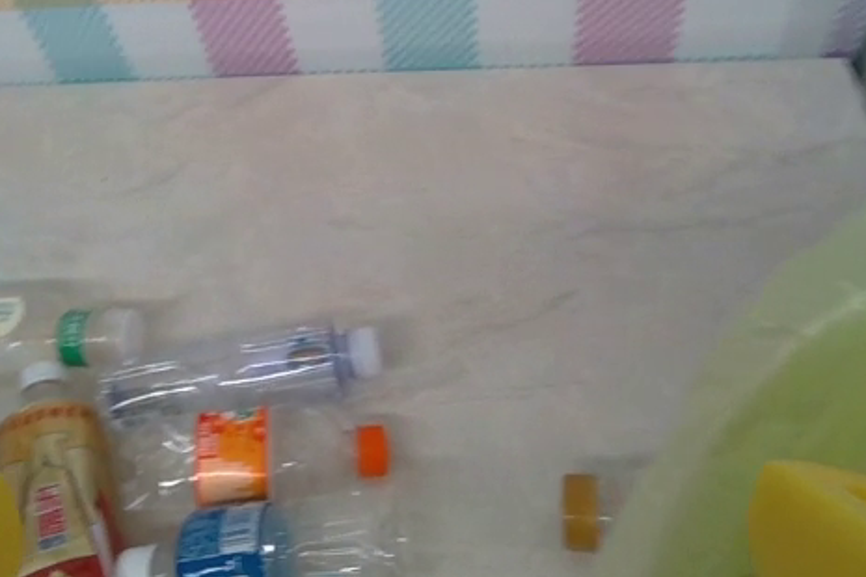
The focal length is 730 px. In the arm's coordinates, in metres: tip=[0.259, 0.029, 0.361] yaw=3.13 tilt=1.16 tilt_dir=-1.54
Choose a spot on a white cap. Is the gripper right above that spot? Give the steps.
White cap: pixel (135, 566)
Going straight down, the gripper lands: below the image
Offset right in the image ≈ -0.160 m
Offset up in the image ≈ 0.081 m
Image right, in the arm's axes = (cos(yaw), sin(yaw)) = (cos(3.13), sin(3.13)) = (-1.000, 0.012)
Image up, in the arm's axes = (-sin(yaw), cos(yaw)) = (-0.012, -1.000)
Move = offset right · image right + offset up · image up = -0.160 · (-1.000, 0.012) + 0.081 · (-0.012, -1.000) = (0.159, -0.083) m
New position = tip + move = (0.259, 0.029) + (0.159, -0.083) = (0.418, -0.054) m
Distance to move = √(0.159² + (-0.083)²) = 0.179 m
Lined up (within 0.02 m)? 0.179 ≥ 0.02, so no
